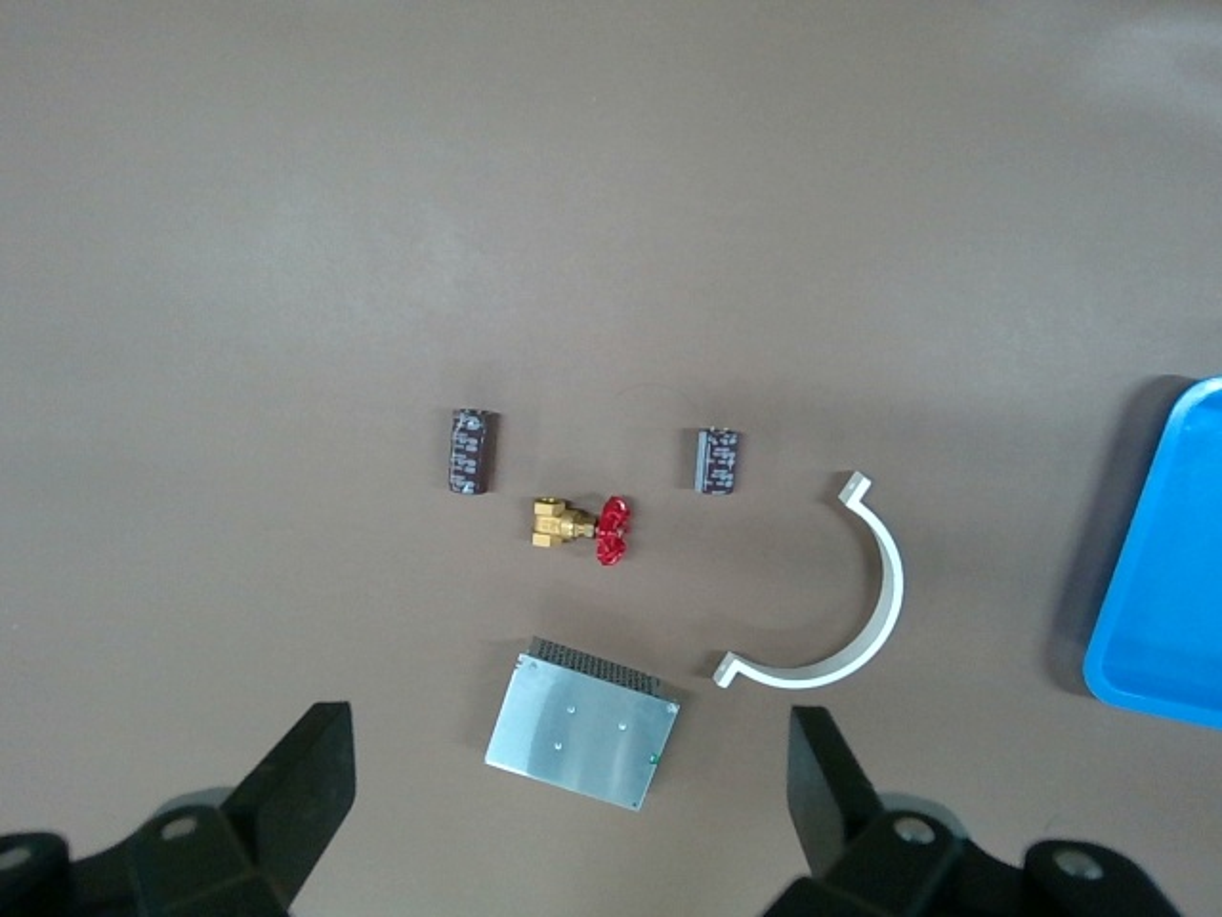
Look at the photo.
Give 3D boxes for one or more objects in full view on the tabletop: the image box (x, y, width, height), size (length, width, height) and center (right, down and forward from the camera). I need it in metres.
brass valve: [533, 497, 65, 51], [0.044, 0.036, 0.026], [-0.034, 0.048, 0.572] m
silver metal box: [485, 638, 195, 172], [0.129, 0.104, 0.039], [-0.022, 0.206, 0.589] m

